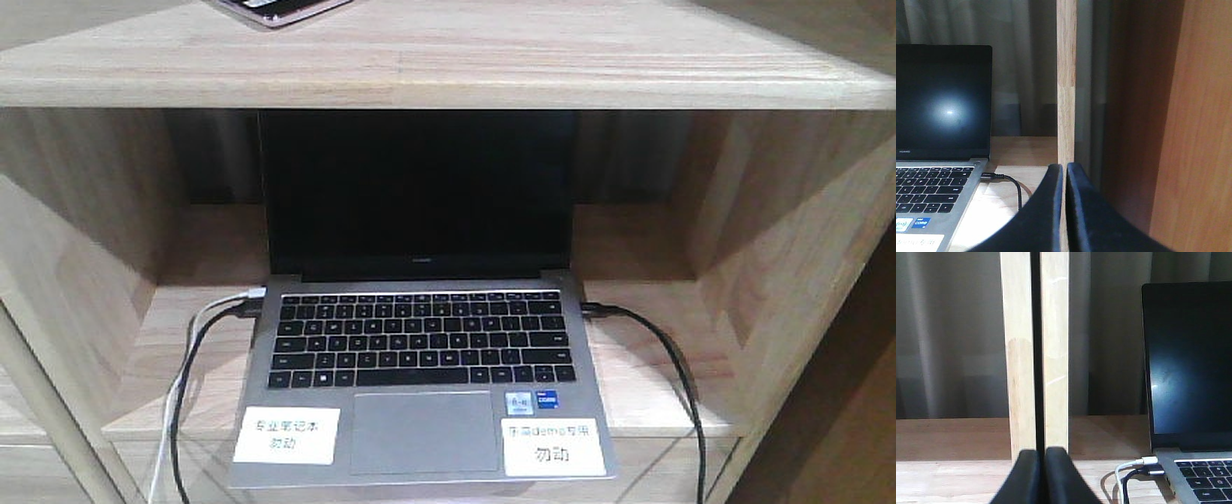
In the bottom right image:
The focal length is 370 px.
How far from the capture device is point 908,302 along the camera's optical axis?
0.603 meters

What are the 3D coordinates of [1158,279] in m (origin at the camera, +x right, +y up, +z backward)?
(0.151, 0.157, -0.609)

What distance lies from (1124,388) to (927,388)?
341 millimetres

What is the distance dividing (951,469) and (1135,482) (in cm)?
22.0

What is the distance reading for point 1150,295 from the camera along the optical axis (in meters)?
0.496

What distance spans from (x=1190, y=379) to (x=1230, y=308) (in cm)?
10.8

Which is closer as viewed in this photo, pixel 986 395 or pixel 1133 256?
pixel 1133 256

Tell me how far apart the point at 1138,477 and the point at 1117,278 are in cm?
31.8

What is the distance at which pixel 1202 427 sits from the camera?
1.566 feet

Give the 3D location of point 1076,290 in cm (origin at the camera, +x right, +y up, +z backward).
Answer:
(2.0, 13.8, -59.1)

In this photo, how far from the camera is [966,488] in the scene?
412mm

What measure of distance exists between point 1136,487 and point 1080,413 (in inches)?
9.00

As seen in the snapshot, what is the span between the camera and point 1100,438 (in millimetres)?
525

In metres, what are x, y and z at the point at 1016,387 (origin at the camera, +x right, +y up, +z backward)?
(-0.024, -0.005, -0.183)

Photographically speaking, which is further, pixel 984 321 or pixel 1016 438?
pixel 984 321

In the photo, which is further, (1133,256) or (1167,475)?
(1133,256)

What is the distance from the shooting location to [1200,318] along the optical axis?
1.621 ft

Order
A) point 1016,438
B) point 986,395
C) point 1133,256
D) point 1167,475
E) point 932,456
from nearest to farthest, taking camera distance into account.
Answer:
point 1016,438, point 1167,475, point 932,456, point 1133,256, point 986,395

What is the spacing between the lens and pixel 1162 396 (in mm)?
478

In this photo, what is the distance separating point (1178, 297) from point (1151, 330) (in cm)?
5.6

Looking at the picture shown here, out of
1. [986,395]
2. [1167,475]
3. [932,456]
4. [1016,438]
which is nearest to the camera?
[1016,438]

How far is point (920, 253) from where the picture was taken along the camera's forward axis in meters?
0.569

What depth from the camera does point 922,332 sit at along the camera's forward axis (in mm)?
603
